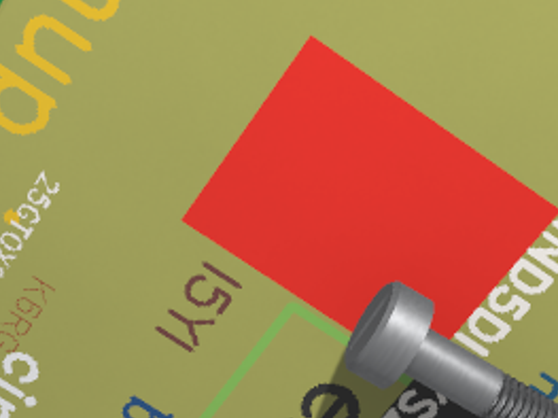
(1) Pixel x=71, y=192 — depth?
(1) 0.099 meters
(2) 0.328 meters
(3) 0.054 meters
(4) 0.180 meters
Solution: 4
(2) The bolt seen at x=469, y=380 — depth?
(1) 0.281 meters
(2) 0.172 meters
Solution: 2
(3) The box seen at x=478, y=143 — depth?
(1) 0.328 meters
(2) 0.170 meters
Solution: 2
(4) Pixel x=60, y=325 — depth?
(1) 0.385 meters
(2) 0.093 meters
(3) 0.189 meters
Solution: 3
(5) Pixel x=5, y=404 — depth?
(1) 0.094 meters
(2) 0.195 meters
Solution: 2
